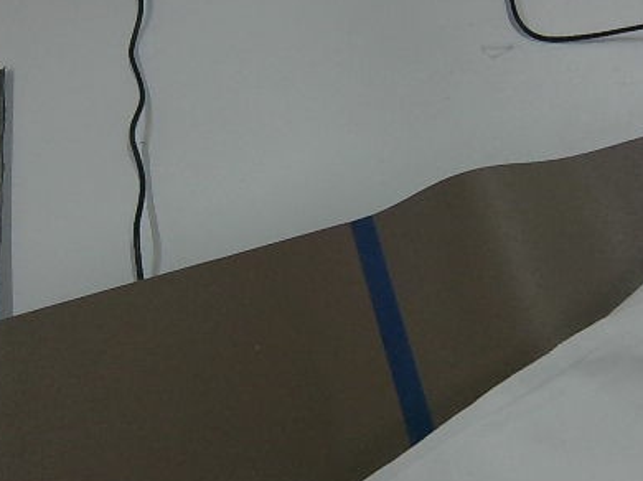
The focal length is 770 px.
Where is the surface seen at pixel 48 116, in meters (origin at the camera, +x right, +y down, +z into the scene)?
(-0.193, -0.088, 0.561)

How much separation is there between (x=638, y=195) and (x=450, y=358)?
0.348 ft

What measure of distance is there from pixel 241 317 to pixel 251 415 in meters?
0.043

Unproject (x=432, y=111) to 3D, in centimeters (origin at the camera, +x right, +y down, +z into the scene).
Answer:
(7.2, -8.3, 49.3)

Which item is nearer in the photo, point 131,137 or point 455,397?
point 455,397

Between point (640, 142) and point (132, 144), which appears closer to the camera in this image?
point (640, 142)

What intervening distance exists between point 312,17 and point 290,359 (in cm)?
33.3

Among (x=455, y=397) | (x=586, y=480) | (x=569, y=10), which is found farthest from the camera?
(x=569, y=10)

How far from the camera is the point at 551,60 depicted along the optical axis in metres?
0.496

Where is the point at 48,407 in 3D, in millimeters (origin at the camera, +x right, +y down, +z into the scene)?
(-110, 68, 316)

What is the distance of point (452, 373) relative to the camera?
28.7 centimetres

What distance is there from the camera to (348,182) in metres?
0.477

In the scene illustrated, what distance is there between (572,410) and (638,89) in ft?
0.905

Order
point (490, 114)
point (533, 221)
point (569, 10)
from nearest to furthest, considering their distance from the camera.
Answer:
point (533, 221)
point (490, 114)
point (569, 10)

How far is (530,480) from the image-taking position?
0.855 ft

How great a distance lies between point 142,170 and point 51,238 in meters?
0.071

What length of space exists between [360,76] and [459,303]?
26.2 centimetres

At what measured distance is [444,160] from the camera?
0.471 meters

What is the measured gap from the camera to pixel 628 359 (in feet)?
0.878

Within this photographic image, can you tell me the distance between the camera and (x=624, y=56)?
485mm

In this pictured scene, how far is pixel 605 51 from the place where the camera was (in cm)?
49.1

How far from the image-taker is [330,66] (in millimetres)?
533
